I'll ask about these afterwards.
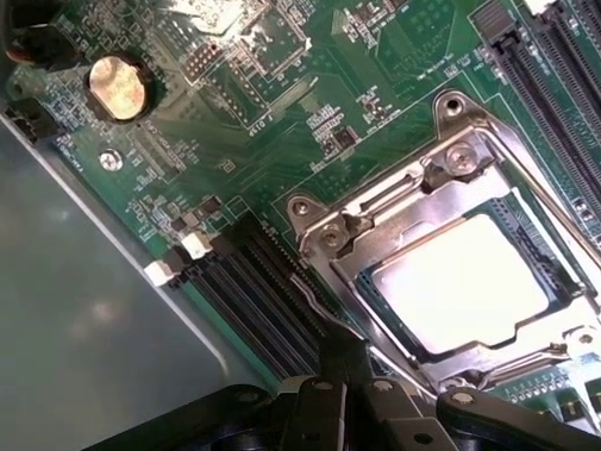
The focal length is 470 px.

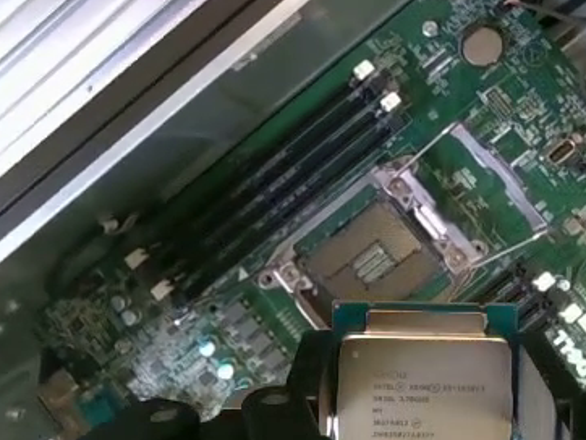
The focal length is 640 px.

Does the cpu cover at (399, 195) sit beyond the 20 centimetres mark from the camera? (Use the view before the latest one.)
Nope
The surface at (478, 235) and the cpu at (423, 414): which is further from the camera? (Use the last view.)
surface at (478, 235)
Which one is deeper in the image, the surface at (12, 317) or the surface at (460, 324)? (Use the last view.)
surface at (12, 317)
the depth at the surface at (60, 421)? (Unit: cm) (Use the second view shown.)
33.0
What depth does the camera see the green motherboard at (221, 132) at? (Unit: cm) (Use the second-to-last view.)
14.9
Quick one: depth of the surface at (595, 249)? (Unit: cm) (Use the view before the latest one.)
13.3
